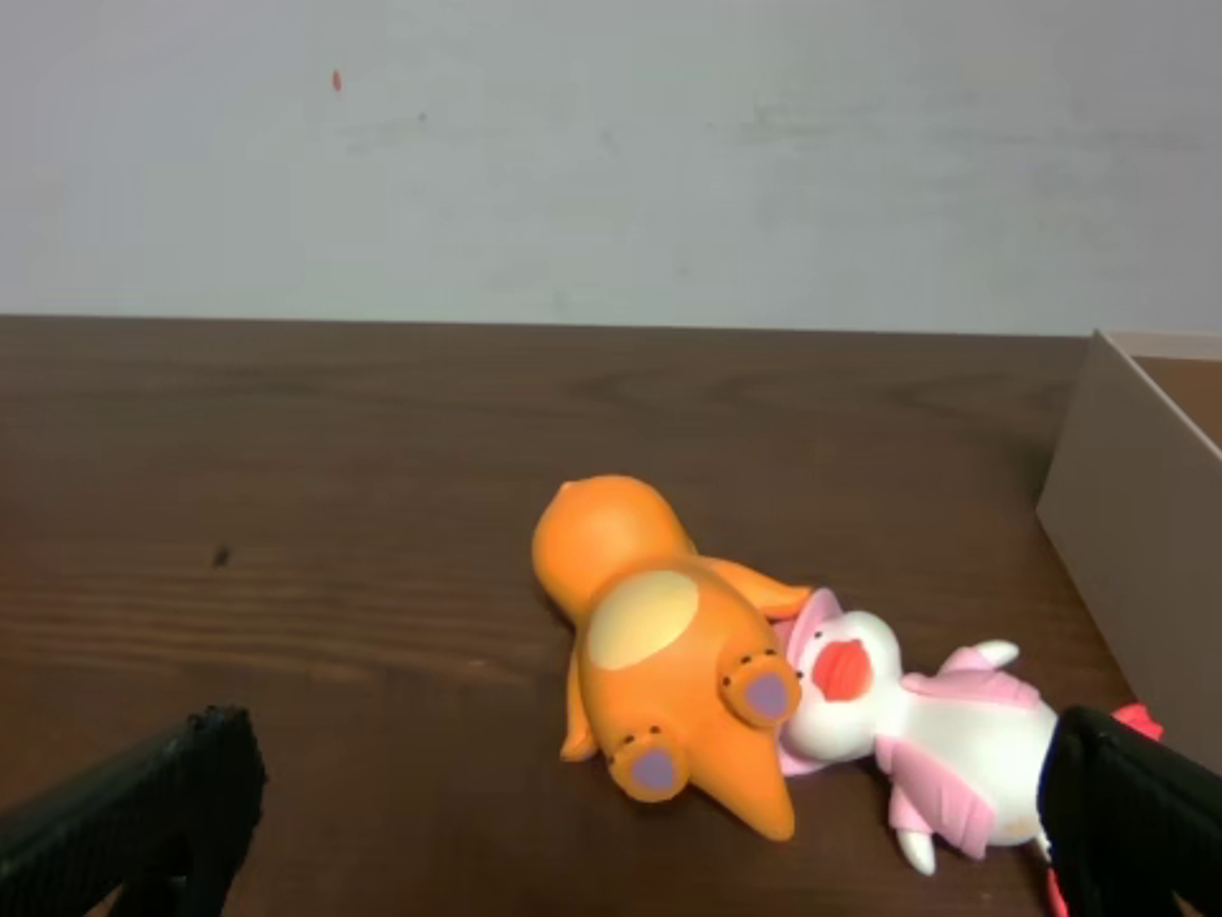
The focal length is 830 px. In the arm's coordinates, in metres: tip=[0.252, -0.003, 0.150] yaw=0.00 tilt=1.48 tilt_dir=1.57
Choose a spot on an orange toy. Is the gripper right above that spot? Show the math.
Orange toy: pixel (686, 691)
Spot straight below the gripper: below the image
Gap right in the image ≈ 0.018 m
Gap up in the image ≈ 0.110 m
Image right, in the arm's axes = (cos(yaw), sin(yaw)) = (cos(0.00), sin(0.00)) = (1.000, 0.000)
Image up, in the arm's axes = (-sin(yaw), cos(yaw)) = (0.000, 1.000)
Move = gap right * image right + gap up * image up = 0.018 * (1.000, 0.000) + 0.110 * (0.000, 1.000) = (0.018, 0.110) m
New position = tip + move = (0.252, -0.003) + (0.018, 0.110) = (0.270, 0.107) m
Distance to move = sqrt(0.018^2 + 0.110^2) = 0.111 m
Lined up (within 0.02 m)? 0.111 >= 0.02, so no
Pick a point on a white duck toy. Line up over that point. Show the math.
White duck toy: pixel (955, 727)
Spot straight below the gripper: below the image
Gap right in the image ≈ 0.103 m
Gap up in the image ≈ 0.113 m
Image right, in the arm's axes = (cos(yaw), sin(yaw)) = (cos(0.00), sin(0.00)) = (1.000, 0.000)
Image up, in the arm's axes = (-sin(yaw), cos(yaw)) = (0.000, 1.000)
Move = gap right * image right + gap up * image up = 0.103 * (1.000, 0.000) + 0.113 * (0.000, 1.000) = (0.103, 0.113) m
New position = tip + move = (0.252, -0.003) + (0.103, 0.113) = (0.355, 0.110) m
Distance to move = sqrt(0.103^2 + 0.113^2) = 0.153 m
Lined up before moving (within 0.02 m)? 0.153 >= 0.02, so no
